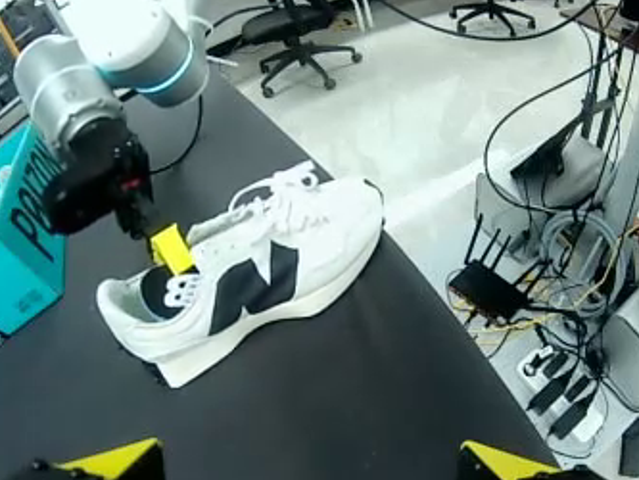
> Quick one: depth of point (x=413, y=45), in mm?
The camera is 2514 mm from point (x=413, y=45).
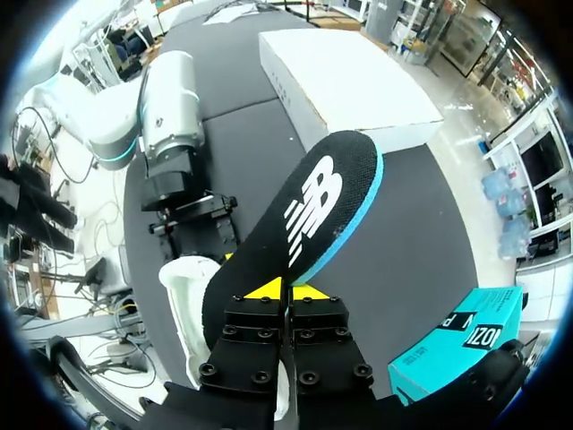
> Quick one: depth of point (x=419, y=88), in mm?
The camera is 277 mm from point (x=419, y=88).
